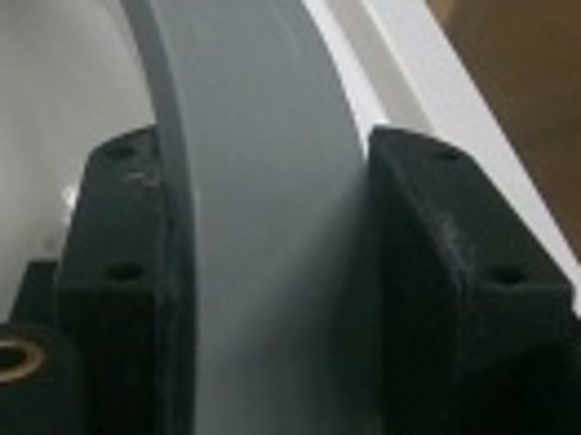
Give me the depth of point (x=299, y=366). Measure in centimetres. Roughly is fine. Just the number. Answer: 8
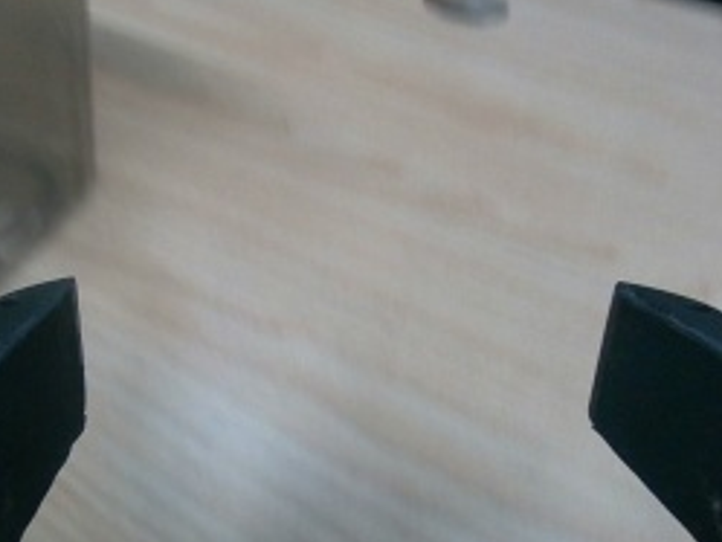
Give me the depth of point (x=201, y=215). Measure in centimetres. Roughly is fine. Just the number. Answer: 22
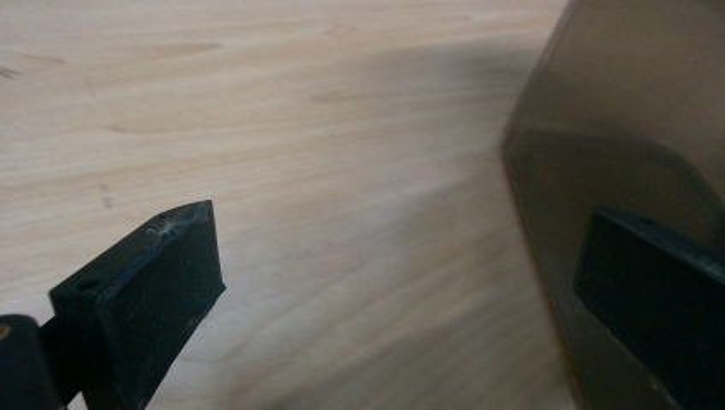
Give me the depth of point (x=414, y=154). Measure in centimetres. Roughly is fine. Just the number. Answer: 18
